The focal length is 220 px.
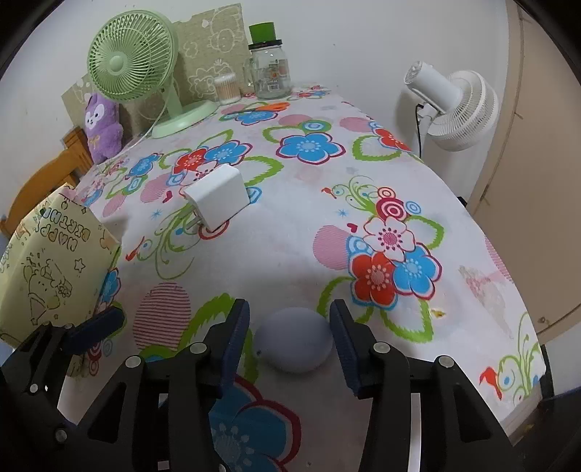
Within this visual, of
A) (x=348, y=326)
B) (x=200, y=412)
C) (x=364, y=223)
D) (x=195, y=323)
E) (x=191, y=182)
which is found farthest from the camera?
(x=191, y=182)

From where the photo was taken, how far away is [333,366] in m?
0.11

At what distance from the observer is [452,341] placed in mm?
104

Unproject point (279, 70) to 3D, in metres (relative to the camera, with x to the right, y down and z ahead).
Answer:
(-0.020, -0.375, 0.359)

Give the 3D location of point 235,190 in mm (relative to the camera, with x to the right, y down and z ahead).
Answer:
(-45, -49, 181)

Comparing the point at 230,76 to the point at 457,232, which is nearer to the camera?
the point at 457,232

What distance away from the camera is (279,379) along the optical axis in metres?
0.11

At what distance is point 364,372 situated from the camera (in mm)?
69

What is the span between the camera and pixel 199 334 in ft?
0.43

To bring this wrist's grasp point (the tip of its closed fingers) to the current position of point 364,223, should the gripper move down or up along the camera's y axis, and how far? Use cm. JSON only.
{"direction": "up", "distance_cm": 5.6}

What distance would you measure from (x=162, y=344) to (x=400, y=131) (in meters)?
0.87

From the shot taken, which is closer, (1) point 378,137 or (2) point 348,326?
(2) point 348,326

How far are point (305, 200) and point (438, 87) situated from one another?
0.56m

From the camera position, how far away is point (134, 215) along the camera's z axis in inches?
8.92

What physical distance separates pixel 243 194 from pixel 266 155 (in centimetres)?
8.8

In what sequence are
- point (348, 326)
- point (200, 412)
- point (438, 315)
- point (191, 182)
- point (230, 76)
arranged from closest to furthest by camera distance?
1. point (200, 412)
2. point (348, 326)
3. point (438, 315)
4. point (191, 182)
5. point (230, 76)

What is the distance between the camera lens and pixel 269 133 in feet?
0.96

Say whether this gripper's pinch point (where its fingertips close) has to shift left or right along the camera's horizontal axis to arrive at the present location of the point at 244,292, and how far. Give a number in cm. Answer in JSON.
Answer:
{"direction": "left", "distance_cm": 3.1}

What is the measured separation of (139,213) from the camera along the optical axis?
0.23 metres

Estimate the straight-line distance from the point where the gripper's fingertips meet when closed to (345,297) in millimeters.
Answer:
36

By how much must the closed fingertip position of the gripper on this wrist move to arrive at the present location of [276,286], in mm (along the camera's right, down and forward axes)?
(-9, -11, 19)

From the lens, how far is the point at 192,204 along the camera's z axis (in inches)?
6.71

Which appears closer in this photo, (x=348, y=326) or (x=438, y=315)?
(x=348, y=326)

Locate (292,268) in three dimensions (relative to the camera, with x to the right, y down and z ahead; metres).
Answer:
(0.003, 0.014, 0.154)

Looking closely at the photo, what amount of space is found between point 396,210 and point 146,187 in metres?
0.31

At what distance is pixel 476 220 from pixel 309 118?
1199 mm

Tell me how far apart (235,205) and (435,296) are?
17.3cm
